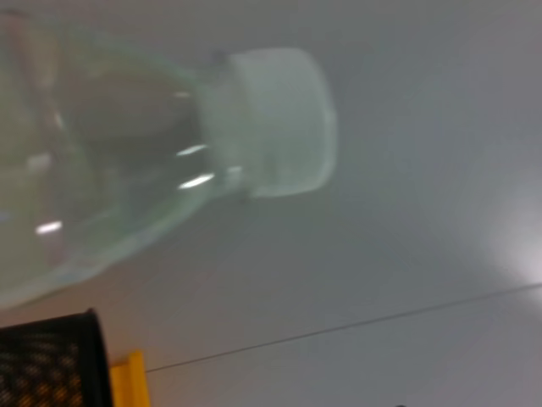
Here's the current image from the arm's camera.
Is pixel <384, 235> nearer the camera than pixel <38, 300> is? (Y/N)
N
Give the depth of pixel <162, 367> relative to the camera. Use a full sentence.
The z-distance from the camera to pixel <162, 367> is 52.3 cm.
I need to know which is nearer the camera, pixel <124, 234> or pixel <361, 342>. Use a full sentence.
Checking pixel <124, 234> against pixel <361, 342>, the one with less depth is pixel <124, 234>.
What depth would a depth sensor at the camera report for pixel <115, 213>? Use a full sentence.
The distance from the camera to pixel <115, 213> is 40.1 cm.
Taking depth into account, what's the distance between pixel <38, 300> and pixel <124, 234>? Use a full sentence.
The actual distance between pixel <38, 300> and pixel <124, 234> is close to 9.3 cm.
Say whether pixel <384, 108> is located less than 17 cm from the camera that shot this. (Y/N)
N
